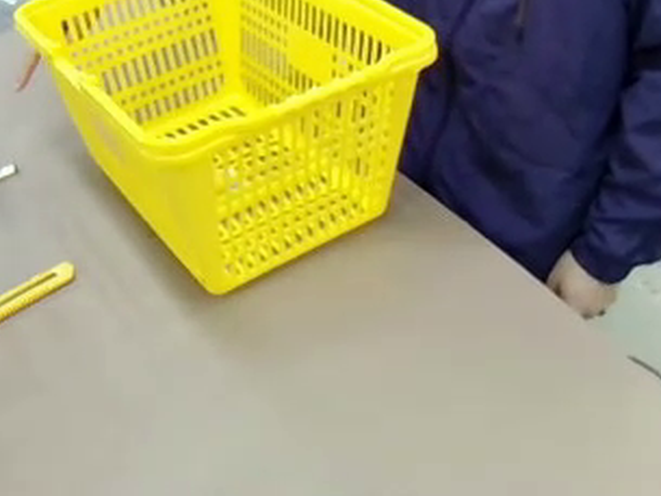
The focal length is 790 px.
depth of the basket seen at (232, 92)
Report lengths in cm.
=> around 89.2 cm
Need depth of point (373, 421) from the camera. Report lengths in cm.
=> around 57.2 cm
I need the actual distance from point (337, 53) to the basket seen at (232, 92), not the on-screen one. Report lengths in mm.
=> around 207 mm
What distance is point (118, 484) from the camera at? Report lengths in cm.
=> around 53.7 cm
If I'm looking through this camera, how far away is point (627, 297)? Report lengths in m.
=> around 1.894 m
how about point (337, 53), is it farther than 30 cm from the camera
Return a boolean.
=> true
